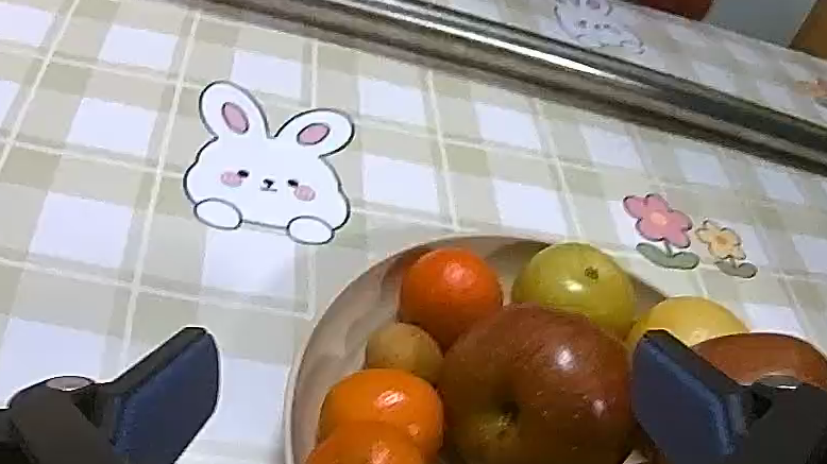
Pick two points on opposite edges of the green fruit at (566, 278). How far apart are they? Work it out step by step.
Real size: about 4.4 cm
Endpoints: (526, 265), (635, 302)
Size in pixels = sqrt((635 - 526)^2 + (302 - 265)^2) = 115 px
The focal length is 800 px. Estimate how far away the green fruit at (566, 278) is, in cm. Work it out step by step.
Distance = focal length * real size / size in pixels = 800 * 4.4 / 115 = 30.6 cm
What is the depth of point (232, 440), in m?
0.237
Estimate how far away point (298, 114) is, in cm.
37.2
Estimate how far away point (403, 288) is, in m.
0.280
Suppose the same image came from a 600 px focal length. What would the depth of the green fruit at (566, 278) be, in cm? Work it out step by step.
Distance = focal length * real size / size in pixels = 600 * 4.4 / 115 = 23.0 cm
